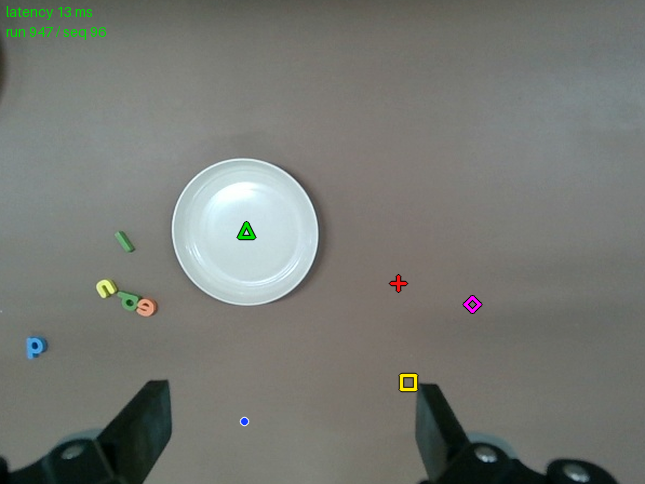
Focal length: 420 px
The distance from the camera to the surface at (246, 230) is 0.582 meters.
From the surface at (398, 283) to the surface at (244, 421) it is 0.310 meters.
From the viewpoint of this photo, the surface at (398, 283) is 0.580 meters away.
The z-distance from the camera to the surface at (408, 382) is 0.597 meters.
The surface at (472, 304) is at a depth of 0.576 meters.
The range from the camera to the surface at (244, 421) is 0.626 meters.
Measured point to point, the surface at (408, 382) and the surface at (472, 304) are 0.145 meters apart.
